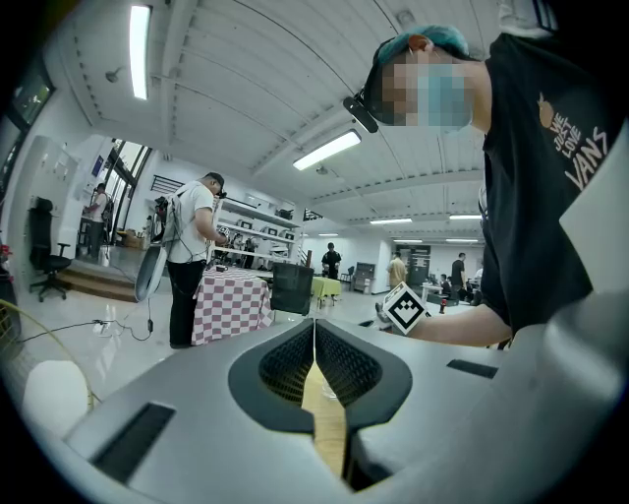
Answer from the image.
### Is the point at (239, 139) out past 4 ft from the camera? Answer yes or no.
Yes.

### Is the point at (370, 223) out past 8 ft from the camera? Answer yes or no.
Yes.

### Is the point at (305, 150) out past 13 ft from the camera? Answer yes or no.
No.

### Is the point at (318, 233) out past 30 ft from the camera? Answer yes or no.
No.

### Is the point at (347, 285) out past 10 ft from the camera? Answer yes or no.
Yes.

### Is the point at (209, 156) out past 3 ft from the camera? Answer yes or no.
Yes.

